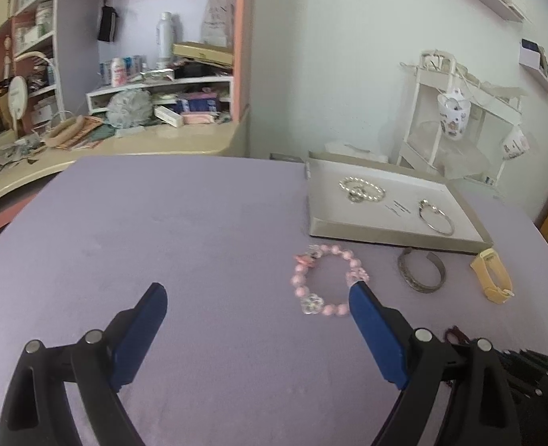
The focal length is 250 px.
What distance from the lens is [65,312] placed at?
0.160 meters

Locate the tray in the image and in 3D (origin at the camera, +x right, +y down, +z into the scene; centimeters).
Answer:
(388,237), at (13.4, 1.7, 26.6)

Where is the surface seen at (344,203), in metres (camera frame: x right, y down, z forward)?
(0.099, -0.028, 0.335)

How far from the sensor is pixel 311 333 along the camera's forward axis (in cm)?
18.8

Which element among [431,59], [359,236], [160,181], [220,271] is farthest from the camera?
[431,59]

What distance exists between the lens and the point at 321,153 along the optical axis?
403 mm

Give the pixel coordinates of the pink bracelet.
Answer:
(326, 283)

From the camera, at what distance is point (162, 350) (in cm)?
16.0

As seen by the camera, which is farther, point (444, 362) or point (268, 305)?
point (268, 305)

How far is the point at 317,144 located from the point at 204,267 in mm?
776

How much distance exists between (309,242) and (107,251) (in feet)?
0.749

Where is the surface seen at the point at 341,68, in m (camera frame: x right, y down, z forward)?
(0.238, -0.524, 0.695)

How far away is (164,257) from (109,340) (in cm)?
18.3

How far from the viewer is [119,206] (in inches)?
11.30

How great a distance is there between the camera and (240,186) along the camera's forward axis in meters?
0.345

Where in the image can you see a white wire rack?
(428, 78)

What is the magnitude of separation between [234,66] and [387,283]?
0.556m

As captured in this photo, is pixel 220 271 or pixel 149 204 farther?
pixel 149 204

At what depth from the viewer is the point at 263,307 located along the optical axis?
0.669 feet

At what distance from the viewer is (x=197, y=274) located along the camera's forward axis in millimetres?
223
